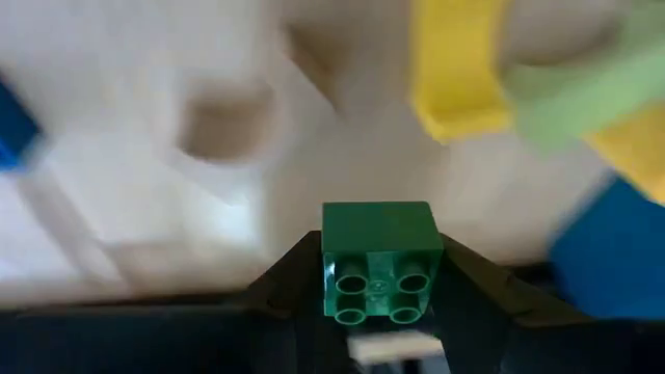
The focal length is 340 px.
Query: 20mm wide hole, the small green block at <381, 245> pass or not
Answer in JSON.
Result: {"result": false}
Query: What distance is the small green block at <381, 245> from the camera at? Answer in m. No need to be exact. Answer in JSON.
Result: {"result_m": 0.08}
